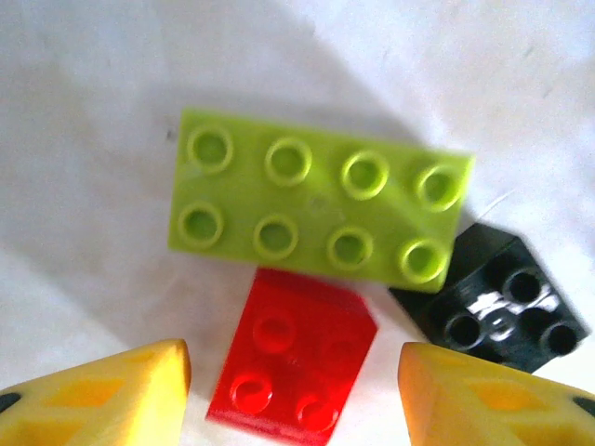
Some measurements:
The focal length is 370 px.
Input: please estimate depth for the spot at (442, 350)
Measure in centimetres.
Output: about 8.4 cm
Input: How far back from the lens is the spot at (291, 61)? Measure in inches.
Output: about 3.7 in
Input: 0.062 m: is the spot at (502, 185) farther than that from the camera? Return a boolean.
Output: true
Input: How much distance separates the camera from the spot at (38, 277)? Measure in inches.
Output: about 4.0 in
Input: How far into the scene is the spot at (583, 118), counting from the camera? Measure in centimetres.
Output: about 9.6 cm
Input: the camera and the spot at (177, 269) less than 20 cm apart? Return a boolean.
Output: true
